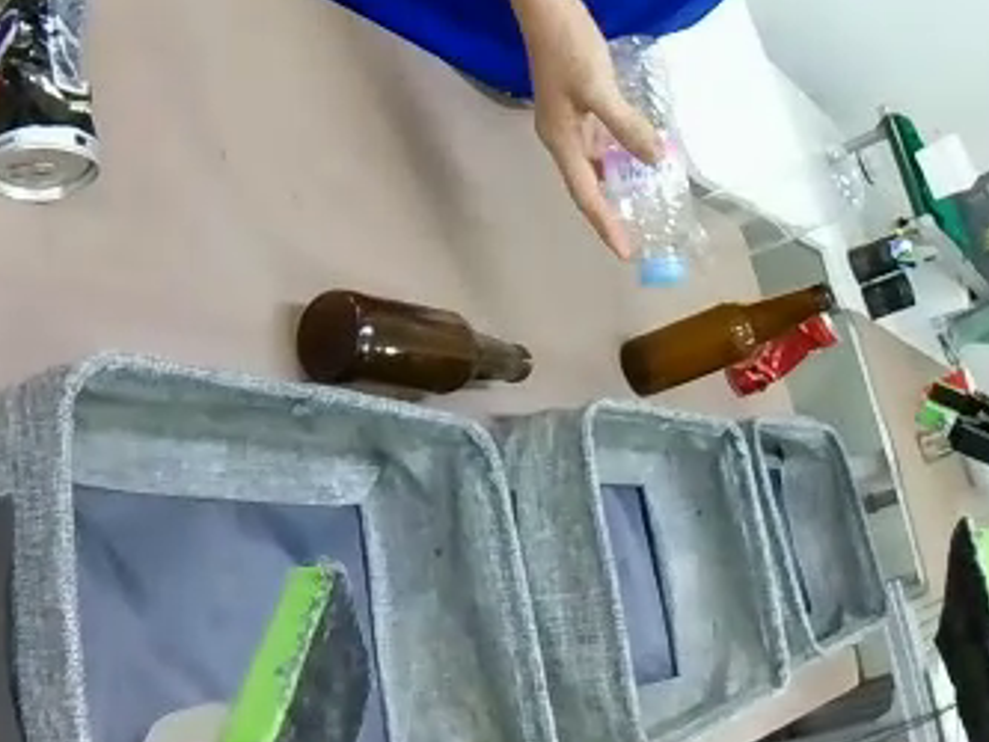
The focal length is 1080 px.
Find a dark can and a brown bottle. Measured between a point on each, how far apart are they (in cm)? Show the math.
Dark can: pixel (37, 123), depth: about 45.1 cm
Brown bottle: pixel (354, 336), depth: about 58.7 cm
Gap across the image: about 16.4 cm
Depth gap = 58.7 - 45.1 = 13.6 cm
Distance = sqrt(gap across the image^2 + depth gap^2) = sqrt(16.4^2 + 13.6^2) = 21.3 cm
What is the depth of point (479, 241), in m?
0.818
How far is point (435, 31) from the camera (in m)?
0.885
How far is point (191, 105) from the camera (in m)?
0.612
